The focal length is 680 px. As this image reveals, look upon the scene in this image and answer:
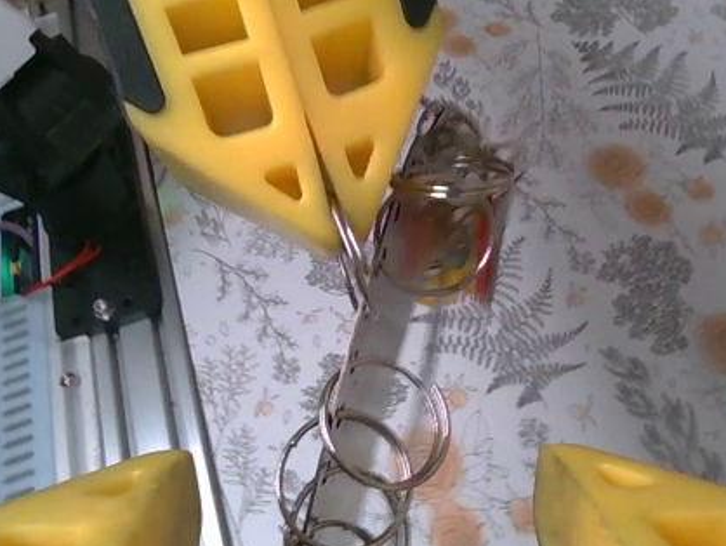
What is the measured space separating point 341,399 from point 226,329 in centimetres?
9.3

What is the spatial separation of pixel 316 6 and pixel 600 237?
389 millimetres

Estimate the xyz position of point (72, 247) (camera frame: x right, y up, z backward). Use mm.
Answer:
(-205, 18, -476)

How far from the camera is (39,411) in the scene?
430mm

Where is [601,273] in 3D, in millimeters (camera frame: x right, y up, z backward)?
(153, 0, -438)

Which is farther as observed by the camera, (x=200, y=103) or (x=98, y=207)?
(x=98, y=207)

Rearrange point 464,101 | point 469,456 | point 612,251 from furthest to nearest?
point 464,101
point 612,251
point 469,456

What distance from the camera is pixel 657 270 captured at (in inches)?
17.11

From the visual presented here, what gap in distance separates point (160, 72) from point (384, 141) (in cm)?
3.5

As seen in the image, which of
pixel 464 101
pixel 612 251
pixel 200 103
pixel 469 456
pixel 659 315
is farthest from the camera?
pixel 464 101

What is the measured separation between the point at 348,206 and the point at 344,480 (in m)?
0.306

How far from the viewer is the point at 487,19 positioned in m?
0.584

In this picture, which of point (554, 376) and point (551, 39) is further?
point (551, 39)

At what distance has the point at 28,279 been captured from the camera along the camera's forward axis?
0.487m

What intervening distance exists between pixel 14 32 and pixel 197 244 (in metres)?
0.181

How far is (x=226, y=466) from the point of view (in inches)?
15.68

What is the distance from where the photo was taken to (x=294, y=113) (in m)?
0.102

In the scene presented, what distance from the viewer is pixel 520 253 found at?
1.484 ft

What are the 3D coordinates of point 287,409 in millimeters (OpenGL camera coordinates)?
(-45, -81, -412)

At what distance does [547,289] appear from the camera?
43.5cm

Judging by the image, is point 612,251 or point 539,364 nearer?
point 539,364

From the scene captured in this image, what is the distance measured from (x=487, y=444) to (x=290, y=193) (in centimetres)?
31.1

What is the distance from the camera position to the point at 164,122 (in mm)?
99
